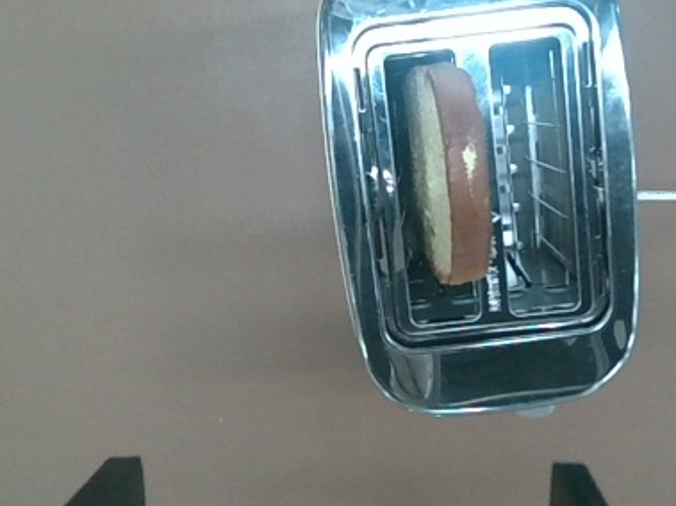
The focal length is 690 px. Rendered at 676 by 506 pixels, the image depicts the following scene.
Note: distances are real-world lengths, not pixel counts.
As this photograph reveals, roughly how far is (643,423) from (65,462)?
479 millimetres

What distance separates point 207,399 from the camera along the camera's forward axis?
0.578 metres

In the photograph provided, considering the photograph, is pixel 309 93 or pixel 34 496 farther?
pixel 34 496

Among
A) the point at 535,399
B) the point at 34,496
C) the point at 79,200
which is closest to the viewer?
the point at 535,399

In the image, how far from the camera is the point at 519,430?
1.832 feet

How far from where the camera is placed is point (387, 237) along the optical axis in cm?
35.4

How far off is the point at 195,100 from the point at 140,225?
107 millimetres

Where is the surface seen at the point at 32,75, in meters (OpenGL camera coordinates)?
(-0.231, 0.135, -0.540)

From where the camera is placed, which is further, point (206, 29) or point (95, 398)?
point (95, 398)

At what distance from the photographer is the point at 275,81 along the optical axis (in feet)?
1.713

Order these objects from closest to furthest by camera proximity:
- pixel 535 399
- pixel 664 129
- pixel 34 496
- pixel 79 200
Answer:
pixel 535 399
pixel 664 129
pixel 79 200
pixel 34 496

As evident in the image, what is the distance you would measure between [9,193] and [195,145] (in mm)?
153

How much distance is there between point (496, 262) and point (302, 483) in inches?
12.49

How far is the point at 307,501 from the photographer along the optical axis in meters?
0.588

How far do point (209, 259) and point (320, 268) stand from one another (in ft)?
0.287

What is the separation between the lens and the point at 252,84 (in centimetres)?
52.4

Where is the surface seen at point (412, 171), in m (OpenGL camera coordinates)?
(0.039, 0.042, -0.350)

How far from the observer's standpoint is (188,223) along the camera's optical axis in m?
0.551

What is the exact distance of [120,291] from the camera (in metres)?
0.567

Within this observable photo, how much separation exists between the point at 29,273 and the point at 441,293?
36.0 centimetres

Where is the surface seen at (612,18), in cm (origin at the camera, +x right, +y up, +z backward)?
(13.2, 11.3, -31.8)

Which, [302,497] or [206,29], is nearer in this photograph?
[206,29]

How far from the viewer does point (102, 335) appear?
0.576 m
